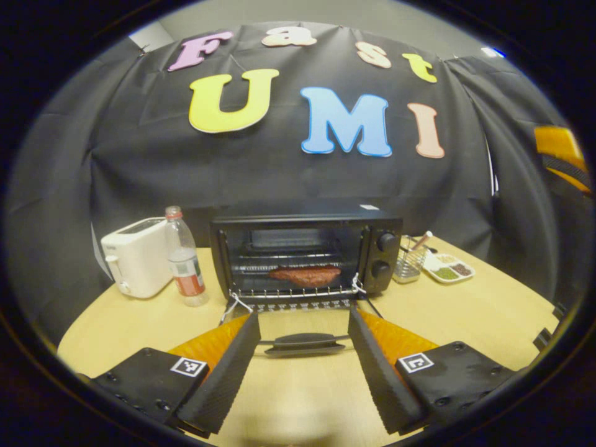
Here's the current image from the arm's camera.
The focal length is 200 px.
| true distance the bottle at (x=183, y=261) to the point at (x=388, y=318) | 417 millimetres |
| which nearer the point at (x=411, y=354) vs the point at (x=388, y=318) | the point at (x=411, y=354) |
| front-most of the point at (x=423, y=159), the white toaster at (x=134, y=266) | the white toaster at (x=134, y=266) |
| Euclidean distance the white toaster at (x=134, y=266) to the door at (x=303, y=326) | 381 millimetres |
| real distance the point at (x=234, y=208) to the point at (x=249, y=132) | 367 millimetres |
| farthest of the point at (x=249, y=132) and the door at (x=303, y=326) | the point at (x=249, y=132) |
| the point at (x=423, y=159) → the divided dish at (x=449, y=270) length | 571 millimetres |
| the point at (x=411, y=354) ↔ the point at (x=446, y=270) distance | 523 millimetres |
